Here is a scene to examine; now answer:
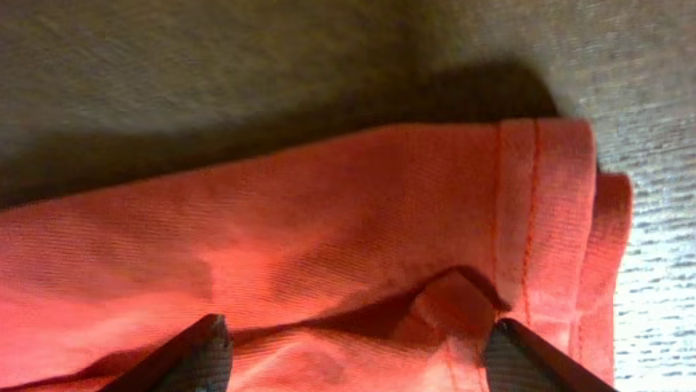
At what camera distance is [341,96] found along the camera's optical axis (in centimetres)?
8.8

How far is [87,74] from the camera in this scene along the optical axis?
92 mm

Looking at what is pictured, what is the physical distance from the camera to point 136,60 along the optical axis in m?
0.090

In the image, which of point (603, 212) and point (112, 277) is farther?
point (112, 277)

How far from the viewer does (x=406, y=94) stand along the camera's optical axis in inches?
3.38

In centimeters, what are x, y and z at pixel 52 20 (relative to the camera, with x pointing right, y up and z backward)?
(-6.1, 3.6, -8.9)

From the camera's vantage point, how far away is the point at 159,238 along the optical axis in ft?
0.320

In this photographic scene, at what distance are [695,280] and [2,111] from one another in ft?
0.532

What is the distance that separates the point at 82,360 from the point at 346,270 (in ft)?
0.256

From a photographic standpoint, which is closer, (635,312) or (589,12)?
(589,12)

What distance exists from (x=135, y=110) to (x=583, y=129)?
3.56 inches

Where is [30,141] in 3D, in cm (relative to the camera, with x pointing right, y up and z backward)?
(-7.4, 1.3, -10.1)

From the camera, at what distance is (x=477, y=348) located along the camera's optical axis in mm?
87

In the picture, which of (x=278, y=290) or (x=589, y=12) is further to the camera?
(x=278, y=290)

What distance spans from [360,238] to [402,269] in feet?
0.036

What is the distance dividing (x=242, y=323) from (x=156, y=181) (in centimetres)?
3.8

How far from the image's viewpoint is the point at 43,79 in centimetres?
9.4

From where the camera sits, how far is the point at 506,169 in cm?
7.8

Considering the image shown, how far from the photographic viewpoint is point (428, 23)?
80 mm

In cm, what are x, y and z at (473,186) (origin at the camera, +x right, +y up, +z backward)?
(2.4, 0.2, -8.1)

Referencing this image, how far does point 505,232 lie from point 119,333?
96mm
